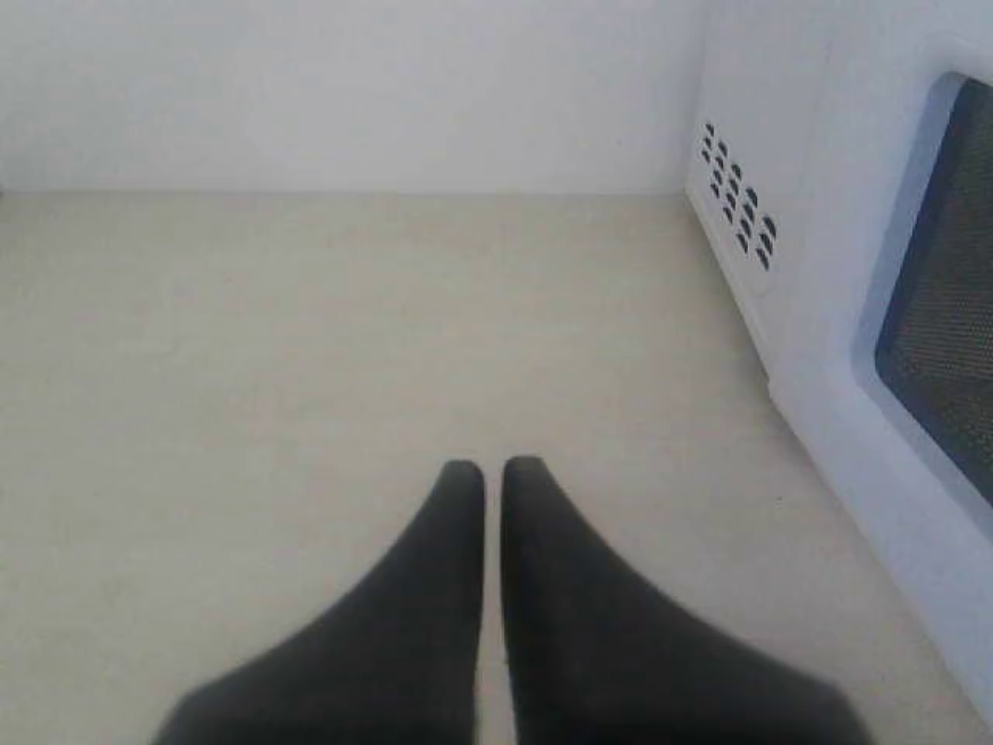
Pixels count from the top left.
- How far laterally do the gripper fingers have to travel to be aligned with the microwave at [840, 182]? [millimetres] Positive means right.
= +154
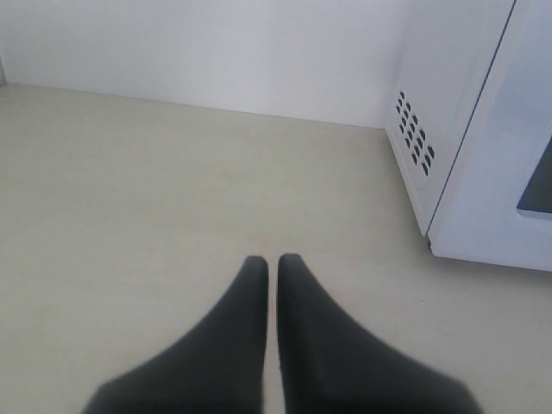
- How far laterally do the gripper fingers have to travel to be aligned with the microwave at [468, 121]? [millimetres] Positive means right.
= +164
